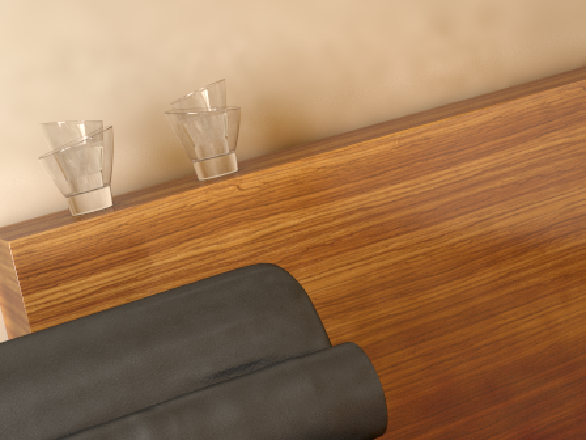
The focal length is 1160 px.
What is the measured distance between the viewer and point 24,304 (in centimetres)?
211

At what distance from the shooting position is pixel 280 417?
4.84ft

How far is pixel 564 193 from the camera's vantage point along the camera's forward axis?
8.26 ft

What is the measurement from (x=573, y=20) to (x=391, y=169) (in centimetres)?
97

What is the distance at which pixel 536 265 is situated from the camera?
98.3 inches

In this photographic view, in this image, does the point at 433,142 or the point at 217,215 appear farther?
the point at 433,142

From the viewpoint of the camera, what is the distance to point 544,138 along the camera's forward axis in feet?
8.19

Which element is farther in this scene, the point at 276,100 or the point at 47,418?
the point at 276,100

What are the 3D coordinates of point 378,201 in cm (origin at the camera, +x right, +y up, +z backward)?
(17, 4, -236)

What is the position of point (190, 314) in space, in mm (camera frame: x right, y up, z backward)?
(-144, -131, -1656)

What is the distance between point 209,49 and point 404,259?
0.70 meters

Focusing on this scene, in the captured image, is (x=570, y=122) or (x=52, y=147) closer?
(x=52, y=147)

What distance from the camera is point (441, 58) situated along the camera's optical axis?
114 inches

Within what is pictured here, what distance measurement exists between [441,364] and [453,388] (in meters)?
0.06

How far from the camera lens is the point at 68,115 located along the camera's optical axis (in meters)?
2.57

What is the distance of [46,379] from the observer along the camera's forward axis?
156 cm

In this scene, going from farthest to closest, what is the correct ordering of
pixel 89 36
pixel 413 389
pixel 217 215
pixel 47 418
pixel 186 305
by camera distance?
pixel 89 36
pixel 413 389
pixel 217 215
pixel 186 305
pixel 47 418

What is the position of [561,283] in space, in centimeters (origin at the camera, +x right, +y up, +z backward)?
(58, -14, -252)

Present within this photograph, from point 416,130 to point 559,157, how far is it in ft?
1.16

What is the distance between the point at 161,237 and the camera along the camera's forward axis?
2197mm

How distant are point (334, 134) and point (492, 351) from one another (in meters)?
0.67

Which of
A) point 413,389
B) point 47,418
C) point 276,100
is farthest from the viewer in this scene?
point 276,100

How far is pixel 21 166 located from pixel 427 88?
1.01m
